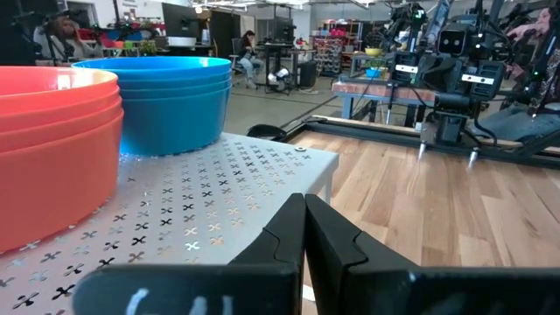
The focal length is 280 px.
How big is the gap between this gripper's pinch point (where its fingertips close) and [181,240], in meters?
0.067

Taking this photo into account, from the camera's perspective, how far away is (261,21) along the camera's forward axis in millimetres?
4289

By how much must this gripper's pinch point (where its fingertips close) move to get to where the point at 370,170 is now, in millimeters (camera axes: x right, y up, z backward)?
(144, 1, -385)

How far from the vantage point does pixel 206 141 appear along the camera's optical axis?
0.243m

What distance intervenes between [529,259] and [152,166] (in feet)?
1.284

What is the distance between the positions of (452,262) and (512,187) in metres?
0.246

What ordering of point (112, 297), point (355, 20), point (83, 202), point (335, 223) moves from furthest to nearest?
point (355, 20) → point (83, 202) → point (335, 223) → point (112, 297)

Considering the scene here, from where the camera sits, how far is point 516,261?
0.302 m

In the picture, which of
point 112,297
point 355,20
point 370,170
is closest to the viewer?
point 112,297

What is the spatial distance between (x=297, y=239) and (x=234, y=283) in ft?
0.118

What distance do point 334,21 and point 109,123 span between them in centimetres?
467.3

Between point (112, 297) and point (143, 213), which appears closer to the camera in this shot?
point (112, 297)

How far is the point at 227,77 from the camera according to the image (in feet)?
0.794

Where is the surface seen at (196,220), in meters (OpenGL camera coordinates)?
(-0.045, -0.032, -0.149)

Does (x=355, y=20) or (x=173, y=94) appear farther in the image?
(x=355, y=20)

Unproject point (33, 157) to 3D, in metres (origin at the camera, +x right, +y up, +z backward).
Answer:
(-0.110, 0.001, -0.124)

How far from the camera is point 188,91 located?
21.1cm

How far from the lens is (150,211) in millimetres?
158

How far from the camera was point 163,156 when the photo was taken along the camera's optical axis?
0.226 metres

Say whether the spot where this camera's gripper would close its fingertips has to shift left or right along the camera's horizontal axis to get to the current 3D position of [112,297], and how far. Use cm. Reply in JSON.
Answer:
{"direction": "left", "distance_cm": 3.1}

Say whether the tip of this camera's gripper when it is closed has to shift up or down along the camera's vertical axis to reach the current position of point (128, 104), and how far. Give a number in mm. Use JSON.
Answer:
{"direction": "up", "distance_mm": 59}

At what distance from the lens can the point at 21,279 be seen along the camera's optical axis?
117 millimetres

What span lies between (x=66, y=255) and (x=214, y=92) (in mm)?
148

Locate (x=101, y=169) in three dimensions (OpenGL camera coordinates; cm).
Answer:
(-10.1, -0.5, -15.7)

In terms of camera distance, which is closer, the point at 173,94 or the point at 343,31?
the point at 173,94

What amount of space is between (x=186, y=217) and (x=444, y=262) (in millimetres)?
279

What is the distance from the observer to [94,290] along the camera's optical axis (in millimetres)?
35
